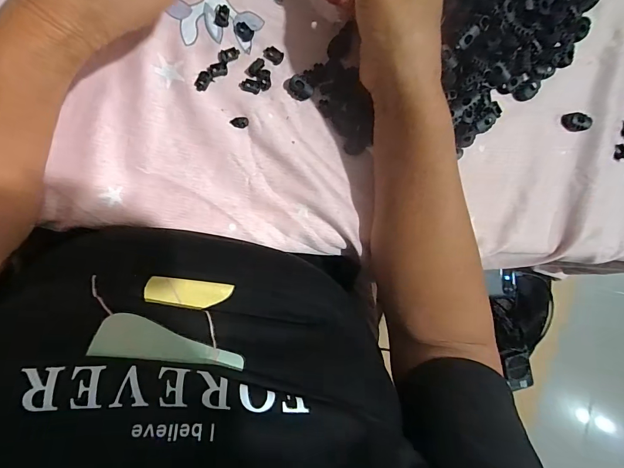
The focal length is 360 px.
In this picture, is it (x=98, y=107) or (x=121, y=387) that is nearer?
(x=121, y=387)

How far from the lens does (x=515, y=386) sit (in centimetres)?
58.6

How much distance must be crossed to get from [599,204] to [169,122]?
1.376ft

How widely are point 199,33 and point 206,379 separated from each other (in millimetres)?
271

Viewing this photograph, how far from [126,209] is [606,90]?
468mm

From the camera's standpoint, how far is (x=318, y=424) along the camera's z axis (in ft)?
0.608

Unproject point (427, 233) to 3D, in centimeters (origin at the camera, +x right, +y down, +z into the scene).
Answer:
(8.9, -0.1, 28.0)

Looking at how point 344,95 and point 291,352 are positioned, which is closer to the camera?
point 291,352

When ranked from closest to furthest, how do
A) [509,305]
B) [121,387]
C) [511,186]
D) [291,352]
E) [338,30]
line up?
[121,387] → [291,352] → [338,30] → [511,186] → [509,305]

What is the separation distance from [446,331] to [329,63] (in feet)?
0.806

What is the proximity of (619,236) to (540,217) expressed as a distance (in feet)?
0.302

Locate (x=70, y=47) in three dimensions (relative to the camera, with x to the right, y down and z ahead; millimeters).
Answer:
(-151, -116, 216)

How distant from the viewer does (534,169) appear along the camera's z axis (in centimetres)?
35.7

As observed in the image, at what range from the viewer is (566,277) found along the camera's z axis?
631 mm

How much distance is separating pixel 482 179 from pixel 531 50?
4.76 inches

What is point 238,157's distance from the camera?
30.0 centimetres

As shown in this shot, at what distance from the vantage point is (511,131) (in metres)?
0.353

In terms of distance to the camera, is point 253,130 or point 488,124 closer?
point 253,130

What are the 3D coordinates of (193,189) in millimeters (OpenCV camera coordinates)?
(-99, -38, 293)

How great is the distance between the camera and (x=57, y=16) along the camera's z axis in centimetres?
20.4

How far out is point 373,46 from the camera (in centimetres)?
24.6

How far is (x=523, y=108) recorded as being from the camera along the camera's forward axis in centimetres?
35.5

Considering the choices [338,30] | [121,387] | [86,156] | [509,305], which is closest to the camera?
[121,387]
